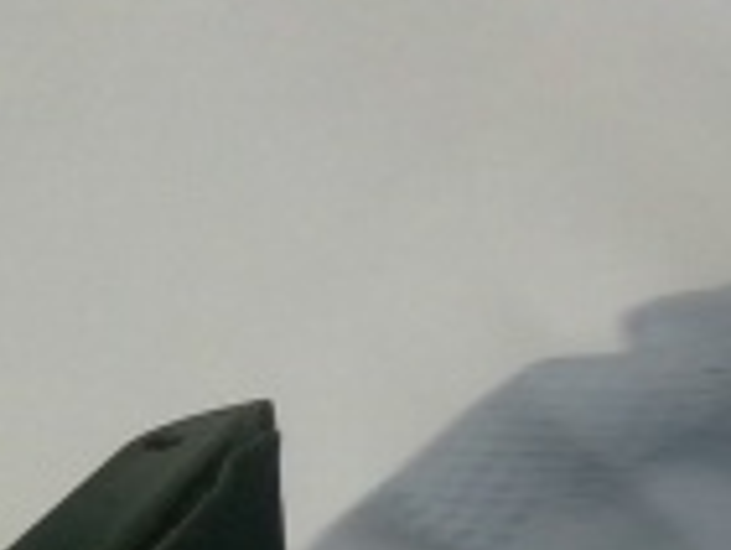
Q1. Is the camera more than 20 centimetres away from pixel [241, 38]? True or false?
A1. True.

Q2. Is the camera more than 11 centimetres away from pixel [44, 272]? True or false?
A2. True.

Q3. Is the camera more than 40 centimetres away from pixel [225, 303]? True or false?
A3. False.

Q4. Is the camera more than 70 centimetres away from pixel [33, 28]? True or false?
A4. False.

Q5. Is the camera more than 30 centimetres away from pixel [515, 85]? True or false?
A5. False.

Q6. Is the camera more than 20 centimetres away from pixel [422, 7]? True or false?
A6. True.

